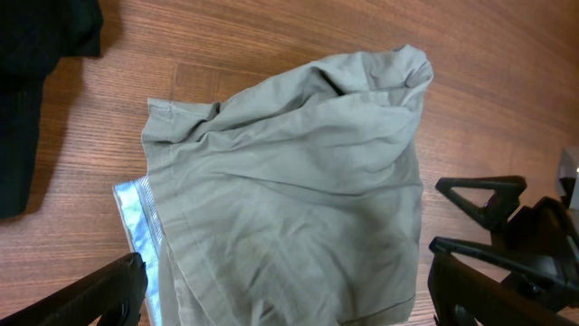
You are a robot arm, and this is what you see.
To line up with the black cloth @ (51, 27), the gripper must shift left.
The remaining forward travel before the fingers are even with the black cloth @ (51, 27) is 14 centimeters.
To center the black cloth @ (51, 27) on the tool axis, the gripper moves 16 centimeters to the left and 7 centimeters up.
